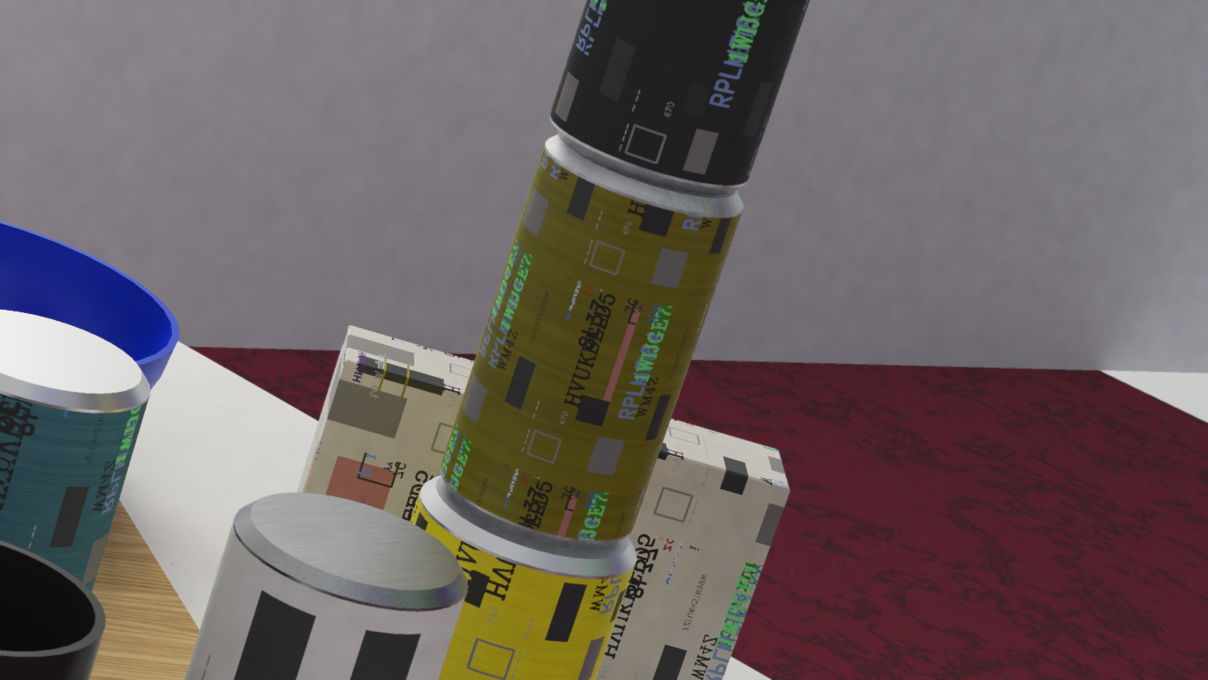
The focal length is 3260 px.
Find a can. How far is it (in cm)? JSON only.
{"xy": [585, 351], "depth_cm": 101.7}
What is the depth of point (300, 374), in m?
4.37
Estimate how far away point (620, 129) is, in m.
1.00
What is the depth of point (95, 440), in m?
1.03
